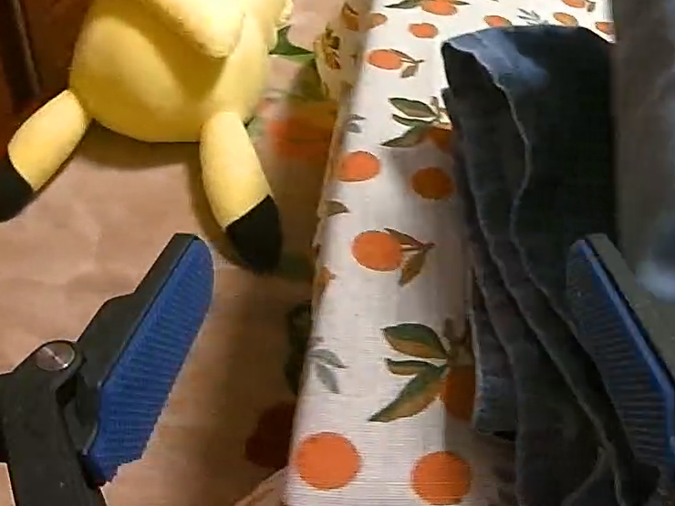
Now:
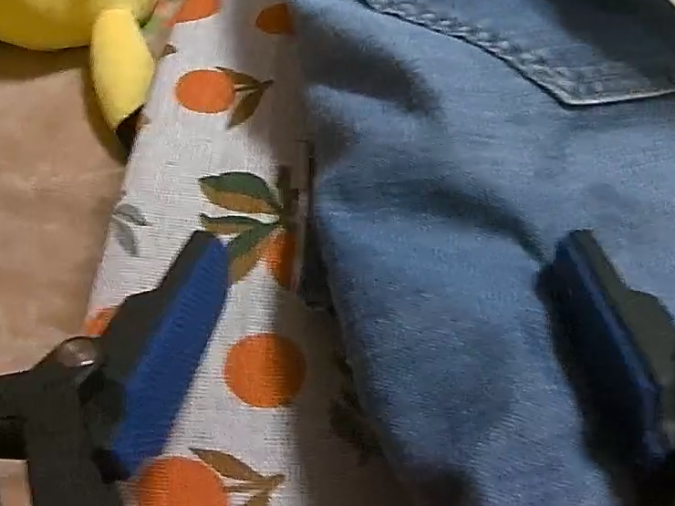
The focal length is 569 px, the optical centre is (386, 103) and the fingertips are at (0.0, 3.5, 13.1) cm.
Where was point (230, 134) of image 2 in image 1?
[402, 290]
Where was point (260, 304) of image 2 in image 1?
[436, 429]
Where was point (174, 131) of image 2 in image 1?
[356, 286]
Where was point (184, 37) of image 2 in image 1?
[353, 198]
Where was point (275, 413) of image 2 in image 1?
out of view
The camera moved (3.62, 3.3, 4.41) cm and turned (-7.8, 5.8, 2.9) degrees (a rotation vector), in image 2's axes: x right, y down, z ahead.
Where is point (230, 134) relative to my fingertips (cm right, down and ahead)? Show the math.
Match in image 1: (402, 290)
Lens distortion: small
Without the rotation = (402, 290) rotated by (7.8, -5.8, -2.9) degrees = (352, 208)
Shift in x = 352 − 230 = 122 px
Pixels from centre = 352 − 386 = -34 px
Depth = (focal length × move right − pixels from centre × move ahead) / shift = (569 × 3.62 − (-34) × 4.41) / 122 = (2059.78 − (-149.94)) / 122 = 2209.72 / 122 = 18.1 cm
Right of the camera = (x − centre x) × depth / focal length = (230 − 386) × 18.1 / 569 = -5.0 cm
Down from the camera = (y − centre y) × depth / focal length = (134 − 103) × 18.1 / 569 = 1.0 cm
Offset = (right, down, depth) − fingertips = (-5.0, 1.0, 18.1) − (0.0, 3.5, 13.1) = (-5.0, -2.5, 5.0) cm
Would closing now pinch that exact spot? no
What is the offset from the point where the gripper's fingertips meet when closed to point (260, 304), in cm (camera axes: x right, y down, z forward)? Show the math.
Match in image 1: (436, 429)
Lens distortion: too large to triangulate
Estimated depth ≈ 13.6 cm
Right of the camera ≈ -3.2 cm
Down from the camera ≈ 5.1 cm
Offset = (right, down, depth) − fingertips = (-3.2, 5.1, 13.6) − (0.0, 3.5, 13.1) = (-3.2, 1.6, 0.5) cm
Would closing now pinch that exact spot? maybe
